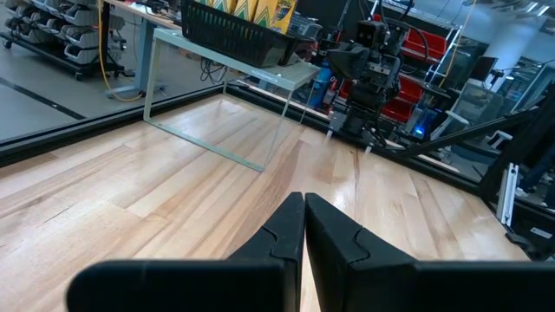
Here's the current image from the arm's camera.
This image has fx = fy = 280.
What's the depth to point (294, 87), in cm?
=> about 40.3 centimetres
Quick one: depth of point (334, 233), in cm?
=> about 7.1 centimetres
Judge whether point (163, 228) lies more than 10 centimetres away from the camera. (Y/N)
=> Y
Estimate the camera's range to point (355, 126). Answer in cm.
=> about 72.6 centimetres
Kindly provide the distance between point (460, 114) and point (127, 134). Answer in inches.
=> about 145.1 inches
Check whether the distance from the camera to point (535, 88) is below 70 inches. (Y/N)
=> N
